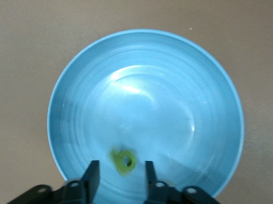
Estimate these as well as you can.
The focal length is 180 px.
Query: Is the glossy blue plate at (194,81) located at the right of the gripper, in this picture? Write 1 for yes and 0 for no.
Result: 1
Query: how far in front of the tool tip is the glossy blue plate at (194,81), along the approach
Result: about 2.0 centimetres
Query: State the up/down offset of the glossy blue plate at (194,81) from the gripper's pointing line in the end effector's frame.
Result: 9.0 centimetres up
